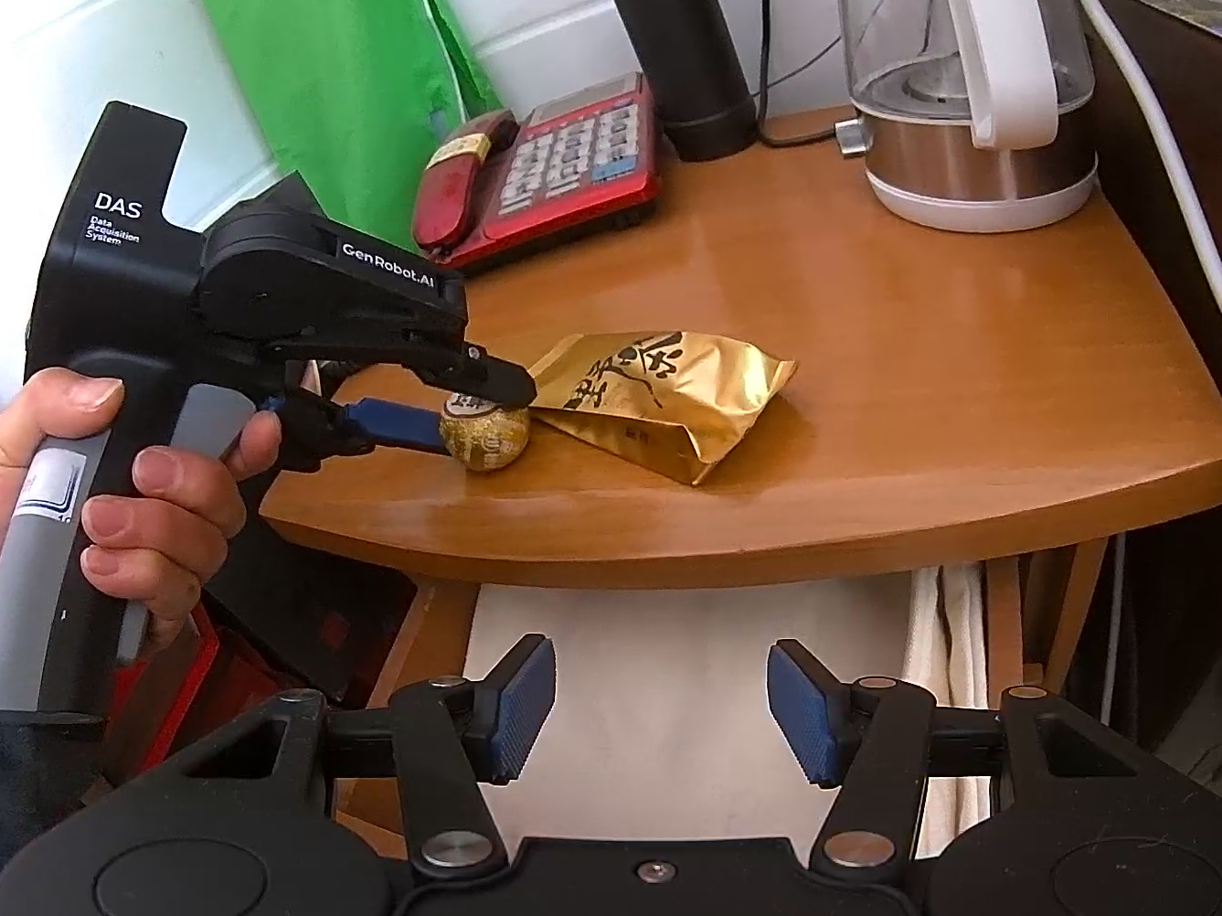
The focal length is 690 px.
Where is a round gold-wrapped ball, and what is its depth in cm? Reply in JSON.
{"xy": [485, 436], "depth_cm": 27.0}
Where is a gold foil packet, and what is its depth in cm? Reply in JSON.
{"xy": [668, 403], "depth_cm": 25.2}
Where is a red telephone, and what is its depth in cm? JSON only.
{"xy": [501, 193], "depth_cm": 43.6}
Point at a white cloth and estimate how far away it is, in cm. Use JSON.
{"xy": [658, 741], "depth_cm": 34.6}
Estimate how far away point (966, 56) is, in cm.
21.9
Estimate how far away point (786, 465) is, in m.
0.238
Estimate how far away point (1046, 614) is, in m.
0.316
